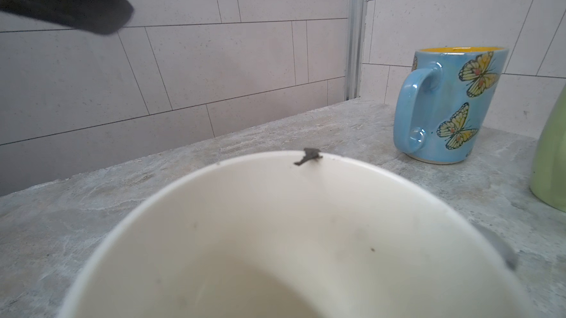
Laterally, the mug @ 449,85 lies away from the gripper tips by 16 cm right.
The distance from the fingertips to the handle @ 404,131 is 20 cm.
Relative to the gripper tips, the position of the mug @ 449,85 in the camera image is higher.
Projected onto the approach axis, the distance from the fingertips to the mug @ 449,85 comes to 17 cm.
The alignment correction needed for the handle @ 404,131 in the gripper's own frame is 12 cm right and 2 cm up.
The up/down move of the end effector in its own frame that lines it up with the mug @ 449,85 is 6 cm up.
